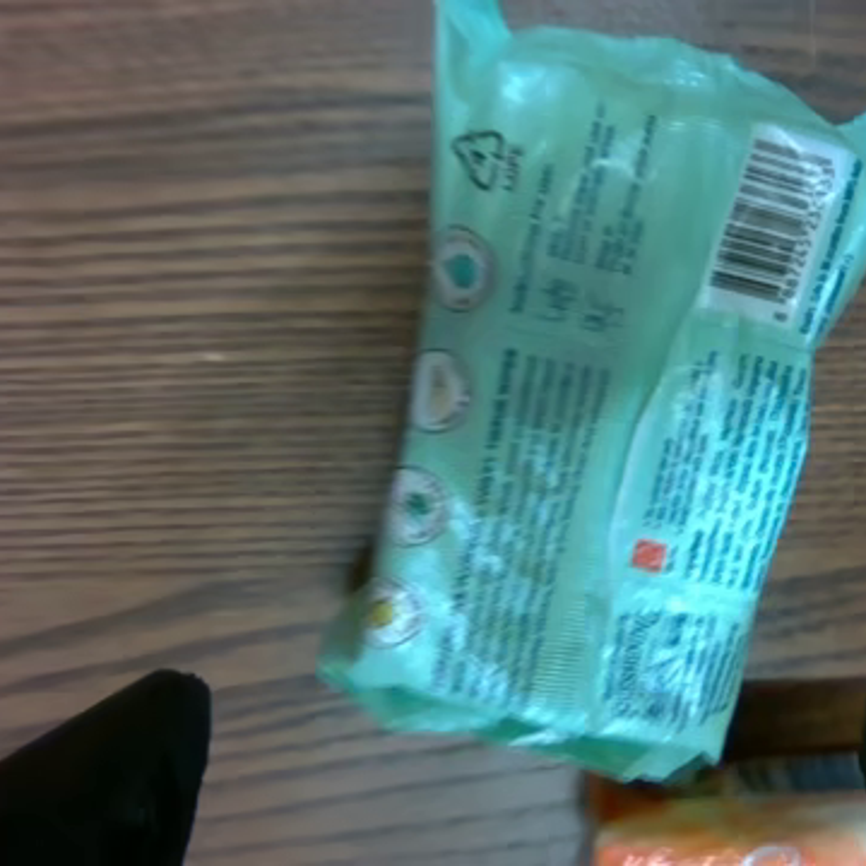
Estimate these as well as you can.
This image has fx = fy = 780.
In gripper-forward terms, how far away is the packet at (667, 208) from the tips (centimetres)?
Answer:
5.3 cm.
In gripper-forward terms, how far away is the small barcode at (790, 176) from the tips (centimetres)?
Answer:
5.6 cm.
My fingers vs the small barcode at (790, 176): how far apart, left to right (centimetres)?
Answer:
3.9 cm right.
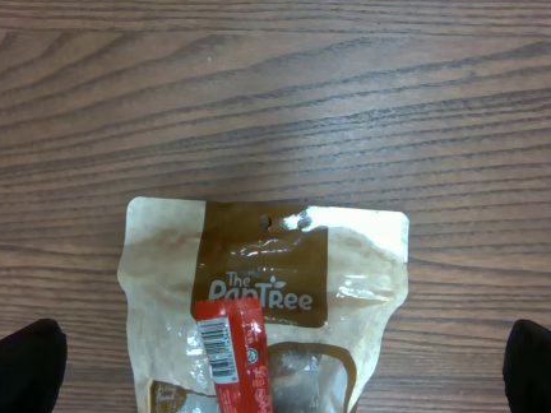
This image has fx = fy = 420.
In gripper-forward terms, how far away is the barcode from the tips (centimetres)?
Answer:
8.4 cm.
In gripper-forward terms, how far away is the packet at (313, 259) from the tips (centimetres)?
Answer:
11.6 cm.
My fingers vs the barcode: how far apart, left to right (centimetres)?
Answer:
3.1 cm left.
